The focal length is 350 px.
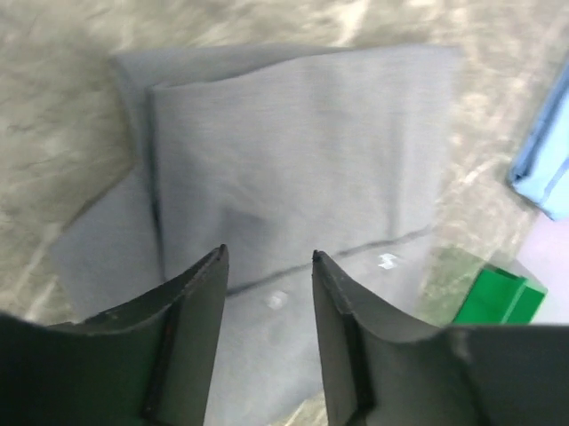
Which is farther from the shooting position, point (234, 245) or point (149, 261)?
point (234, 245)

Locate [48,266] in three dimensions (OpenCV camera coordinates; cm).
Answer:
(-10.5, 2.3, 15.4)

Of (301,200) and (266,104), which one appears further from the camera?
(301,200)

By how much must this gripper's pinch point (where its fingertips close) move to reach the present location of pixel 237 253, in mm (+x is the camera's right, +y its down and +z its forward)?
(-20, 4, 53)

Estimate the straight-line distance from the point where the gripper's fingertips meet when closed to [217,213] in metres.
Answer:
0.05

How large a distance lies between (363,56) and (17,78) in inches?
6.95

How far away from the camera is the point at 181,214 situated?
17.4 centimetres

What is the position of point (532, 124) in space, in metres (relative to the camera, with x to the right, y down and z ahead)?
(0.327, -0.119, 0.452)

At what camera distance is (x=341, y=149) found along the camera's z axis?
218 mm

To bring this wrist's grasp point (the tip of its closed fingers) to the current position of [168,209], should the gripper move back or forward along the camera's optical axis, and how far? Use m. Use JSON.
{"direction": "forward", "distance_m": 0.021}

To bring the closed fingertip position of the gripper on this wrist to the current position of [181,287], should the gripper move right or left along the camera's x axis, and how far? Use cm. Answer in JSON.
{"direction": "left", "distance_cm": 2.3}

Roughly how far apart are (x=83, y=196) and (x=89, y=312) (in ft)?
0.19

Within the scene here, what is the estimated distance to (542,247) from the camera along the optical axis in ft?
2.25

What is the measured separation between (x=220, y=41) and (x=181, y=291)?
0.12 meters

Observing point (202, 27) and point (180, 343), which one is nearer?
point (180, 343)

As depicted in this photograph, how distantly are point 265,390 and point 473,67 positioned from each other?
0.33 metres

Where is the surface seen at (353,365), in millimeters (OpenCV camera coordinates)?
(13, 28, 66)

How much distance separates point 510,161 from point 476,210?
8.4cm

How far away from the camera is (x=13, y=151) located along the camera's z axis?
0.13 metres

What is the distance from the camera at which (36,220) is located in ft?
0.47

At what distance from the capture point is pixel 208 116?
6.52 inches

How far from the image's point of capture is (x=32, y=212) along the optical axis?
0.469 ft

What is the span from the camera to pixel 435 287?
1.500ft

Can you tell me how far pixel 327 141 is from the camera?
211mm

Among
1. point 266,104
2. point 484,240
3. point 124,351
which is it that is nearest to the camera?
point 124,351

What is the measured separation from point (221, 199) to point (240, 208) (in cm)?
1.4

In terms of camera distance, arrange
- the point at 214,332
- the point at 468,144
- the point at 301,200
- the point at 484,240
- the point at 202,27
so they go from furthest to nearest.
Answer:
the point at 484,240 > the point at 468,144 > the point at 301,200 > the point at 202,27 > the point at 214,332
